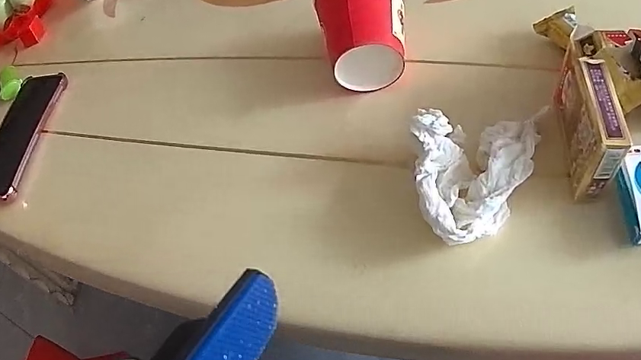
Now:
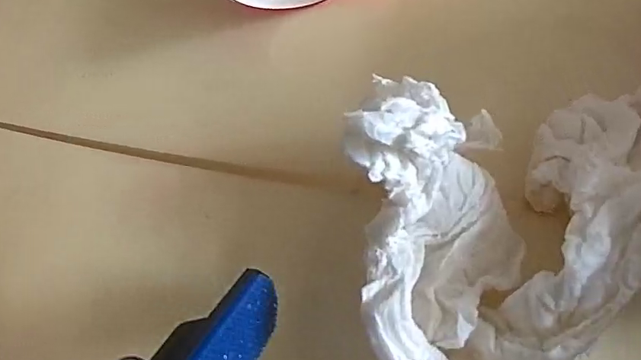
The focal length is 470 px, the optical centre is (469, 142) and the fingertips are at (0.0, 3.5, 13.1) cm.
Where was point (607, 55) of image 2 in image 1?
[514, 108]
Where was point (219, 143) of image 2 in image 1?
[330, 149]
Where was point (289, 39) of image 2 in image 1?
[360, 105]
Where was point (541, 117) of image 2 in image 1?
[482, 129]
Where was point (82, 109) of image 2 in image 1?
[231, 135]
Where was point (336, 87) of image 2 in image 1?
[392, 123]
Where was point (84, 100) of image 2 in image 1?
[231, 130]
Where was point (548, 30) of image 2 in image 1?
[488, 99]
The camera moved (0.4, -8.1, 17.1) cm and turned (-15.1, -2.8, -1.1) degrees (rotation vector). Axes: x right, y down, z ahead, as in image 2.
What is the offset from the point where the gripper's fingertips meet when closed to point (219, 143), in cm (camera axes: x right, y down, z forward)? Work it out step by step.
Same point in image 1: (330, 149)
Lens distortion: too large to triangulate
Depth: about 14.3 cm
Right of the camera: about -8.4 cm
Down from the camera: about 0.0 cm
Offset = (right, down, depth) - fingertips = (-8.4, 0.0, 14.3) - (0.0, 3.5, 13.1) = (-8.4, -3.5, 1.2) cm
Between the fingers? no
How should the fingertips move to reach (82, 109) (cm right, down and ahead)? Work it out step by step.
Same point in image 1: (231, 135)
Lens distortion: too large to triangulate
Depth: about 15.2 cm
Right of the camera: about -16.8 cm
Down from the camera: about -1.4 cm
Offset = (right, down, depth) - fingertips = (-16.8, -1.4, 15.2) - (0.0, 3.5, 13.1) = (-16.8, -4.9, 2.1) cm
Between the fingers? no
